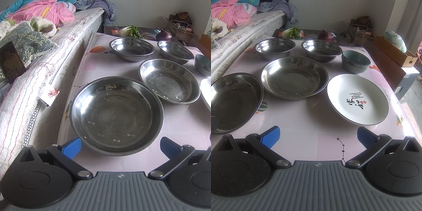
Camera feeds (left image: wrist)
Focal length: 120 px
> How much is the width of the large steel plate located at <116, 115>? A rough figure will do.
I'd say 20 cm.
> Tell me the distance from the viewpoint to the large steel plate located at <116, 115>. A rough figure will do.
Close to 29 cm.
